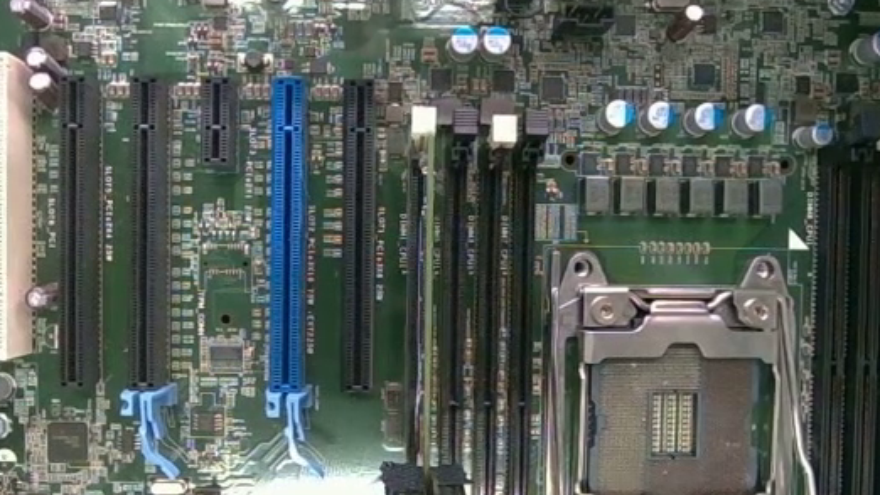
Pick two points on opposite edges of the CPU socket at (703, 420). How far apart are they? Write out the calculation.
Physical span ~ 7.9 cm
Edge pixels: (545, 416), (801, 423)
Span in the image = sqrt((801 - 545)**2 + (423 - 416)**2) = 256 px
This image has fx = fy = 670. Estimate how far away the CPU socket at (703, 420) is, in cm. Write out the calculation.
Depth = focal length * physical span / span in the image = 670 * 7.9 / 256 = 20.7 cm
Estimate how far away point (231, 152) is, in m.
0.20
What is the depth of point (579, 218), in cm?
20.2
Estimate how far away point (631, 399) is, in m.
0.20
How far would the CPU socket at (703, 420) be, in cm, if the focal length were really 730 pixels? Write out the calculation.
Depth = focal length * physical span / span in the image = 730 * 7.9 / 256 = 22.5 cm
